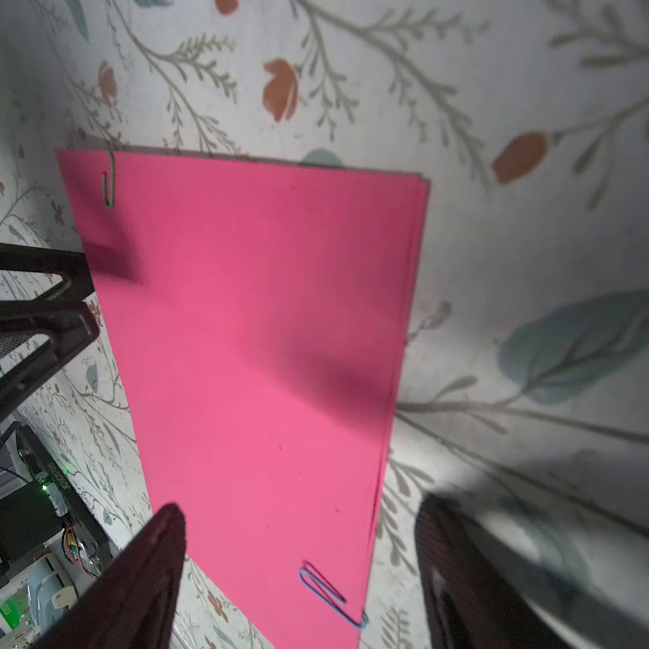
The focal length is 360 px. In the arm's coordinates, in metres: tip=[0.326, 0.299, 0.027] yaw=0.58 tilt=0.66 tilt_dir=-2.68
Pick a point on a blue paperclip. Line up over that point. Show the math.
Blue paperclip: pixel (326, 593)
Where the gripper would land: (346, 479)
Gap right in the picture ≈ -0.006 m
Gap up in the picture ≈ -0.057 m
Picture right, in the arm's axes = (cos(yaw), sin(yaw)) = (cos(0.58), sin(0.58)) = (0.836, 0.548)
Picture up, in the arm's axes = (-sin(yaw), cos(yaw)) = (-0.548, 0.836)
Move = gap right · picture right + gap up · picture up = -0.006 · (0.836, 0.548) + (-0.057) · (-0.548, 0.836) = (0.026, -0.051) m
Target = tip + move = (0.326, 0.299) + (0.026, -0.051) = (0.352, 0.248) m
Distance to move = √(0.026² + (-0.051)²) = 0.057 m
Lined up before moving (within 0.02 m)? 0.057 ≥ 0.02, so no
